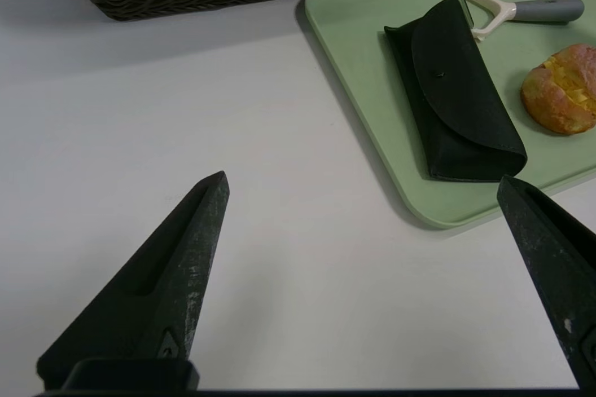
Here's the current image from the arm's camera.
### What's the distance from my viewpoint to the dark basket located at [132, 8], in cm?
29.6 centimeters.

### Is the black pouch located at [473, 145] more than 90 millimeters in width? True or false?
False

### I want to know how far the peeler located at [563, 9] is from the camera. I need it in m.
Looks like 0.383 meters.

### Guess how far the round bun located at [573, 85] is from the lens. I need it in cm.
I'd estimate 30.0 centimeters.

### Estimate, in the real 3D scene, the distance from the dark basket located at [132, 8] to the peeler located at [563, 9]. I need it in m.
Looks like 0.422 meters.

